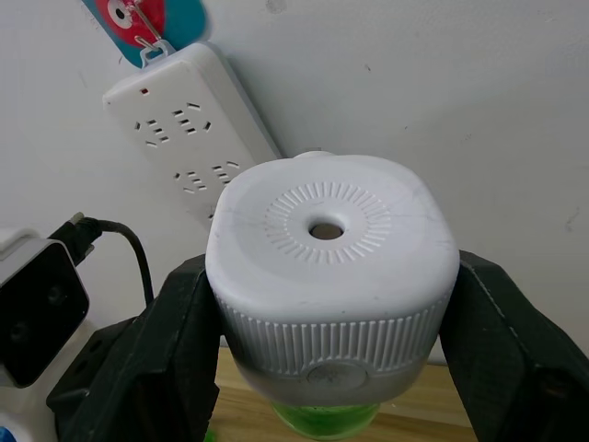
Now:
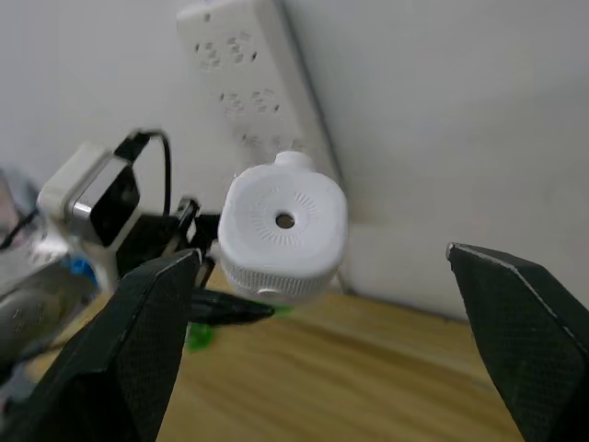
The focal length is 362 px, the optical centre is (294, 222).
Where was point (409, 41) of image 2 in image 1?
[386, 80]
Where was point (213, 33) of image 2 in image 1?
[153, 108]
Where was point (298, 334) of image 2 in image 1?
hidden
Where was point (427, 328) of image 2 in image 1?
hidden
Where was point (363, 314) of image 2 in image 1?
hidden
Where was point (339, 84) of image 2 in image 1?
[311, 139]
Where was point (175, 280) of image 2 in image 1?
on the gripper
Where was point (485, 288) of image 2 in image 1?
on the gripper
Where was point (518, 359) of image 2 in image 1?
on the gripper
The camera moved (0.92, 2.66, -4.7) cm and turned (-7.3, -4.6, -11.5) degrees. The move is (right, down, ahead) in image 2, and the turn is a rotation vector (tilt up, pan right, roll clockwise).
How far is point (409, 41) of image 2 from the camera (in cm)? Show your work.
In image 1: (386, 80)
Lens distortion: small
With the camera's turn undone = (386, 80) rotated by (7.3, 4.6, 11.5) degrees = (458, 46)
Shift in x = 458 - 409 = 49 px
Pixels from centre = 458 - 294 = 164 px
Depth = (focal length * move right - pixels from centre * move ahead) / shift = (362 * 0.92 - 164 * (-4.7)) / 49 = (333.04 - (-770.8)) / 49 = 1103.84 / 49 = 22.5 cm
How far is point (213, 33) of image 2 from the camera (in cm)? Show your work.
In image 1: (153, 108)
Lens distortion: small
With the camera's turn undone = (153, 108) rotated by (7.3, 4.6, 11.5) degrees = (209, 35)
Shift in x = 209 - 213 = -4 px, too small to triangulate
Depth: about 25.7 cm
